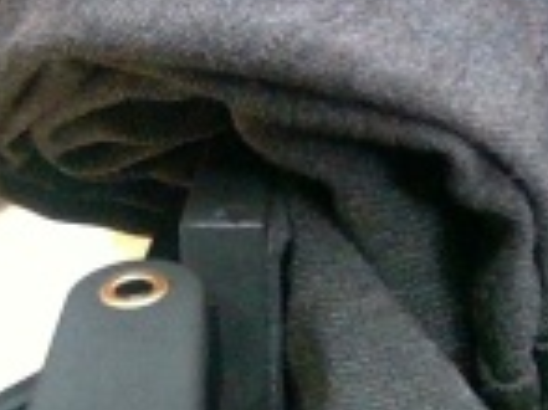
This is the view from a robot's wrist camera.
<question>Tell me if the grey garment seen at <363, 68> is beyond 0.03 m from the camera. Format: JSON</question>
<answer>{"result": true}</answer>
<question>How far from the camera would you say the spot at pixel <206, 333> is in metres? A rough figure will do. Format: JSON</question>
<answer>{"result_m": 0.07}</answer>
<question>How far does the spot at pixel <16, 102> lie from the point of view of this shot in metres? A rough figure will do. Format: JSON</question>
<answer>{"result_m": 0.09}</answer>
<question>Depth of the spot at pixel <385, 27> from the viewer in metres? A rough figure will do. Format: JSON</question>
<answer>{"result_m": 0.08}</answer>
